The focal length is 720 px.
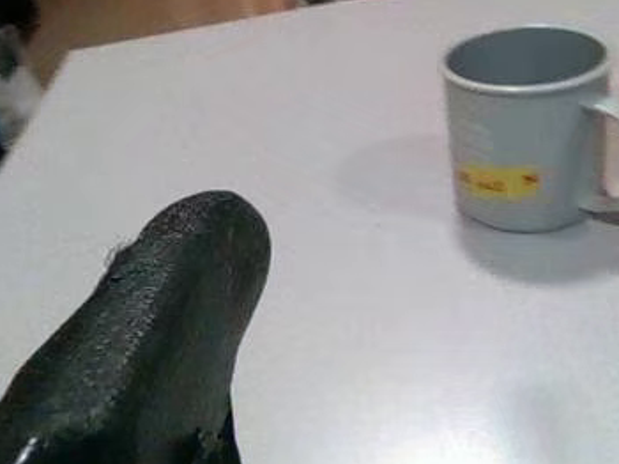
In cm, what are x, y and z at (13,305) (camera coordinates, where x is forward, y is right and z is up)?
(36.7, -14.2, -3.5)

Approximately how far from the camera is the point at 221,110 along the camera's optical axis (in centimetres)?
51.2

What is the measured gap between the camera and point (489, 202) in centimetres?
32.6

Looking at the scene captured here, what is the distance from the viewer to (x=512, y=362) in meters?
0.274

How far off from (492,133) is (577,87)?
41 millimetres

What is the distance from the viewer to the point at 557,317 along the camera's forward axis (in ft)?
0.945

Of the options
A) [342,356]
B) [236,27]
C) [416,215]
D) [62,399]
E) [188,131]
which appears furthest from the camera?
[236,27]

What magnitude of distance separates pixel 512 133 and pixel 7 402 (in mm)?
264

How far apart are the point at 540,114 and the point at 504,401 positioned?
0.117 metres

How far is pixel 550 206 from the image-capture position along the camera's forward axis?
31.7cm

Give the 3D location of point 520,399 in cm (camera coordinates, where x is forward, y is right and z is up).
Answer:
(26.0, 7.8, -6.1)

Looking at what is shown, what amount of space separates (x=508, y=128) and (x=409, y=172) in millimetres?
103

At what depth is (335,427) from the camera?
0.267m

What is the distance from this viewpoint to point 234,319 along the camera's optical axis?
0.092 m

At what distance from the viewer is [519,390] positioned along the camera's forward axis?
26.3cm

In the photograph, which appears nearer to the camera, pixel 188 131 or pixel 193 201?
pixel 193 201

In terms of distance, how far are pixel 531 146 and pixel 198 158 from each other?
22.9cm

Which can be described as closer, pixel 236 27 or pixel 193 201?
pixel 193 201

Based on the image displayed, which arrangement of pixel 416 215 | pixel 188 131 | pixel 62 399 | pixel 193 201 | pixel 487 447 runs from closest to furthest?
pixel 62 399
pixel 193 201
pixel 487 447
pixel 416 215
pixel 188 131

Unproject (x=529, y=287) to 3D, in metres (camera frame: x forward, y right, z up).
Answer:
(0.305, 0.096, -0.024)

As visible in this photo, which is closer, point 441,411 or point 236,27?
point 441,411

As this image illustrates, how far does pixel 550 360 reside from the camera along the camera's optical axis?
0.272 metres

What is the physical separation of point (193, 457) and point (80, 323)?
0.060 feet
